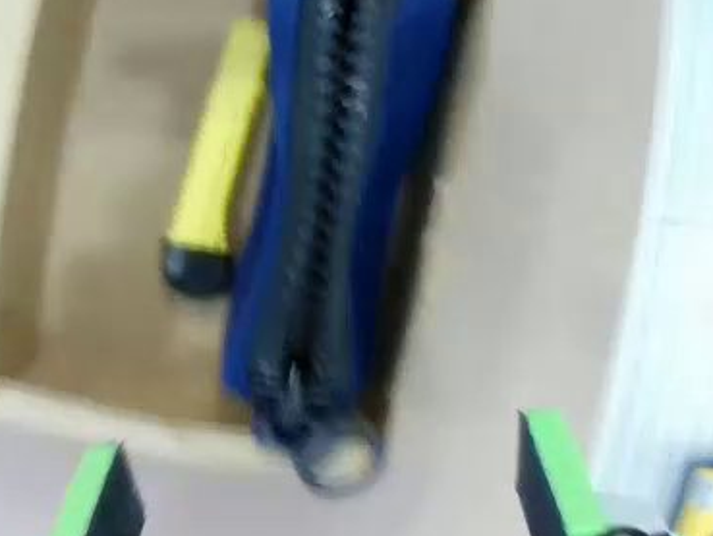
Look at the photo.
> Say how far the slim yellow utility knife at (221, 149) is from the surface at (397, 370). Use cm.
13.8 centimetres.
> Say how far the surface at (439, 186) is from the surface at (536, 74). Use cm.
12.0 centimetres.
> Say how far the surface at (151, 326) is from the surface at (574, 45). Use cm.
28.1 centimetres.
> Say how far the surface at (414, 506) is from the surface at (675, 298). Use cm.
30.8 centimetres.
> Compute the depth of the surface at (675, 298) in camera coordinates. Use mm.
562 millimetres.
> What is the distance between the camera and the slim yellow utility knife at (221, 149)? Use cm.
34.0 centimetres.
